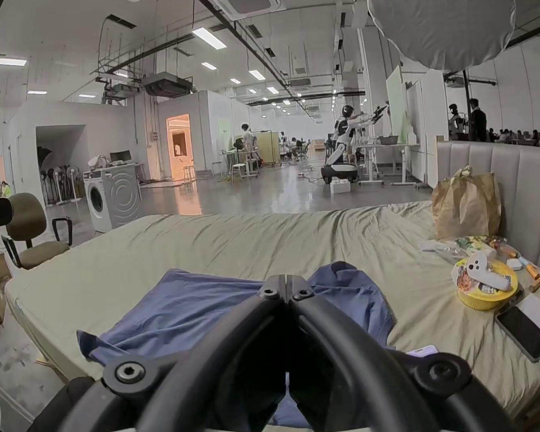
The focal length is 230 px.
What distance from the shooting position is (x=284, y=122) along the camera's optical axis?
7158 millimetres

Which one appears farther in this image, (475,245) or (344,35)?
(344,35)

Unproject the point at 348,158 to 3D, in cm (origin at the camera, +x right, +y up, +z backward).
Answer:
(161.8, 116.5, -441.7)

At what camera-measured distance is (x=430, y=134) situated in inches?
101.12

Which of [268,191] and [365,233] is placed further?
[268,191]

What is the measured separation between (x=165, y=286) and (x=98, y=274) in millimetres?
344

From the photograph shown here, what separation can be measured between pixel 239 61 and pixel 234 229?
24.917ft

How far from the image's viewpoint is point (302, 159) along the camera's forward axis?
718.3 cm

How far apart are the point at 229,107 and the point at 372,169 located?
18.657ft

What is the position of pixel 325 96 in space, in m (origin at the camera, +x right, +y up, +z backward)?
(1.792, 3.868, -6.529)

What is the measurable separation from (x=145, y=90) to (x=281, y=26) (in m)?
5.122

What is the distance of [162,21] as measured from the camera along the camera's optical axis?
173.46 inches

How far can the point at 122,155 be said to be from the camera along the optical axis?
633.8 cm

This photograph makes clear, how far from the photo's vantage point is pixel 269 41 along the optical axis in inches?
251.85

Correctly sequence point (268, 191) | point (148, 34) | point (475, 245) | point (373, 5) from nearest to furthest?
point (475, 245), point (373, 5), point (268, 191), point (148, 34)

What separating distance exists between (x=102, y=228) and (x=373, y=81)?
6.550 metres

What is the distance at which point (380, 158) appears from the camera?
4.930 meters

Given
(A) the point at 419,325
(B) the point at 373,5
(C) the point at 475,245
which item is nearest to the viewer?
(A) the point at 419,325

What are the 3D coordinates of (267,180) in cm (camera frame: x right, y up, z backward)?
(-5.6, 84.1, -540.0)

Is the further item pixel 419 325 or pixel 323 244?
pixel 323 244

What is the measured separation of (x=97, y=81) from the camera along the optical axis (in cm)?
495.5

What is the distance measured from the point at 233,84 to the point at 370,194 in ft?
21.449

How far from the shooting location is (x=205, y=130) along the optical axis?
6.934 meters
